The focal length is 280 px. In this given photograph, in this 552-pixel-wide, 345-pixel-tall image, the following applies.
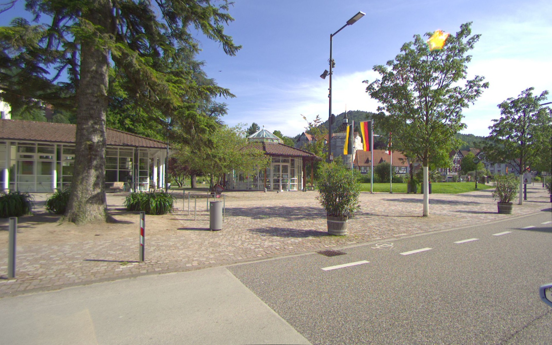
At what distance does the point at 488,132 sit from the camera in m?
20.3

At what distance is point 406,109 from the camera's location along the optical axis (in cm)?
1073

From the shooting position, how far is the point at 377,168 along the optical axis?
1875 inches

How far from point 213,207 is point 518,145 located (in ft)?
67.0

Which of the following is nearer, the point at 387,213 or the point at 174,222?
the point at 174,222

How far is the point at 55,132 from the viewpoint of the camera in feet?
62.9

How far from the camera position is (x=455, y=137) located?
39.5 feet

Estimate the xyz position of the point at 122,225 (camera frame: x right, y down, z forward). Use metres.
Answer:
(-4.31, 1.36, 7.82)

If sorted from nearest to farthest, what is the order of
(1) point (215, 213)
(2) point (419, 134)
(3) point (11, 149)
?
(1) point (215, 213)
(2) point (419, 134)
(3) point (11, 149)

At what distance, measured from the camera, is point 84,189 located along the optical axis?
26.6 ft

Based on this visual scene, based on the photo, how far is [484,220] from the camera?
34.8 ft

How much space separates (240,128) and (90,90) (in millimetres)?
11340

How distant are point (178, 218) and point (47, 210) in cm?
487

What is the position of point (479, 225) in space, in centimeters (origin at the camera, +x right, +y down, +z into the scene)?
(649, 157, 910)

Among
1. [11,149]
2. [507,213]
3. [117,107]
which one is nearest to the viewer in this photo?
[507,213]

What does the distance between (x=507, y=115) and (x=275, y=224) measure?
745 inches

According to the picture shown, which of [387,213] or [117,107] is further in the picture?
[117,107]

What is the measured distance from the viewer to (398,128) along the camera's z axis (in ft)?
36.5

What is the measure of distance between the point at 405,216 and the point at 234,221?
665 cm

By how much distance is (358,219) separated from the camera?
9956 millimetres

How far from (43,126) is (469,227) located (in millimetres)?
25739

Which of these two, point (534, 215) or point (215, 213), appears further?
point (534, 215)

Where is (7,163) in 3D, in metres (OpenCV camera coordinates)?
(-17.65, -0.73, 18.49)
